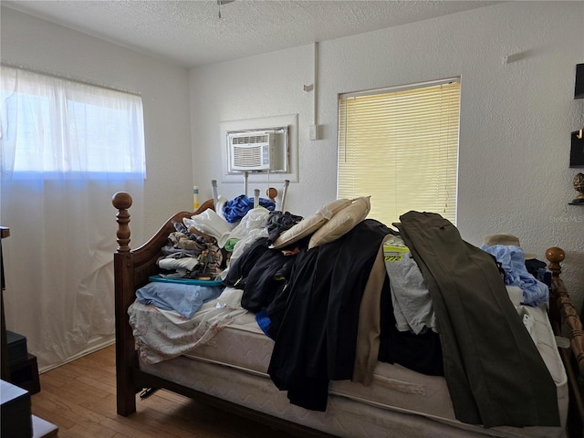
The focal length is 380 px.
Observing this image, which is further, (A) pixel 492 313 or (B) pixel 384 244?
(B) pixel 384 244

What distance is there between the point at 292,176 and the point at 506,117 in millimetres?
1633

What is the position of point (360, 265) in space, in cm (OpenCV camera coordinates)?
(28, 19, 151)

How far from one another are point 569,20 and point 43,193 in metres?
3.48

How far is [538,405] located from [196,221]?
1.82 meters

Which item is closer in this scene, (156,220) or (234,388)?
(234,388)

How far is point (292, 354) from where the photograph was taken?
4.93 feet

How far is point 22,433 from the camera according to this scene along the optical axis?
0.46m

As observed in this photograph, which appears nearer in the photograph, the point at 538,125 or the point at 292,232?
the point at 292,232

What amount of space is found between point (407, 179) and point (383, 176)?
0.18 metres

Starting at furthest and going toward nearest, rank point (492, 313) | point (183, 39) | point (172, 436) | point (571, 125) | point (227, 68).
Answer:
1. point (227, 68)
2. point (183, 39)
3. point (571, 125)
4. point (172, 436)
5. point (492, 313)

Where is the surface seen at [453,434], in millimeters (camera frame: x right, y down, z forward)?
(551, 738, 1290)

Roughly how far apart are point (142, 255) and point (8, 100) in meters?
1.35

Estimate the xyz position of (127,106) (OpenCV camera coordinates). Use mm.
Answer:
(-1352, -925, 3094)

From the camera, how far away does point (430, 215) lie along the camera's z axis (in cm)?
189

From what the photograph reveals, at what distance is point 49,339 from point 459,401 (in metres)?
2.63

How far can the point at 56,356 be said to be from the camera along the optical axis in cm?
263

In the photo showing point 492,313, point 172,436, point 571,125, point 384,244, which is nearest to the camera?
point 492,313

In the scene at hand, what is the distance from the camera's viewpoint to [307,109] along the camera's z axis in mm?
3121

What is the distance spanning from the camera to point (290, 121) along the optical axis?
321 cm

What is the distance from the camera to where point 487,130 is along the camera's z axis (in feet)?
8.14

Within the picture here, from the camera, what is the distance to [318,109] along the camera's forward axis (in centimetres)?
308

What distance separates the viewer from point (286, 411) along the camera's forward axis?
1.59 meters
